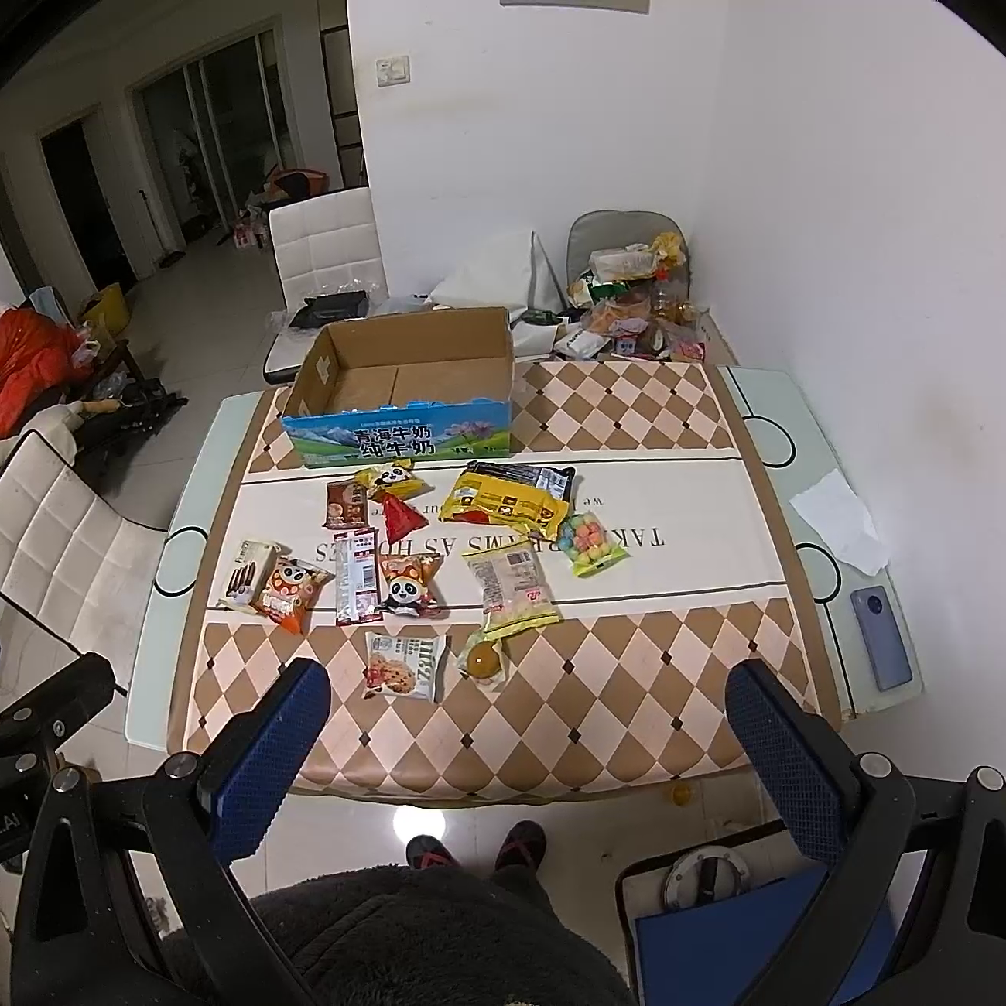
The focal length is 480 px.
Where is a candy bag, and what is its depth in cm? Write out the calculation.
Location: (593, 545)
Edge pixels: (571, 514), (603, 569)
Size in pixels = √((603 − 571)² + (569 − 514)²) = 64 px
Actual size ≈ 8.3 cm
Distance = focal length × actual size / size in pixels = 480 × 8.3 / 64 = 62.3 cm
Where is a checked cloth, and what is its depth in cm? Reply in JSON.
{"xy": [608, 697], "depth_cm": 51.4}
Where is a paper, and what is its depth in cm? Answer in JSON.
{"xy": [840, 521], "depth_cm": 63.7}
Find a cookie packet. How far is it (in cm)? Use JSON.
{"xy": [405, 666], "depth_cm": 51.3}
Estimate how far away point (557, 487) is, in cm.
64.1
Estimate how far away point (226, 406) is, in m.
0.797
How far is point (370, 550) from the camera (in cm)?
61.8
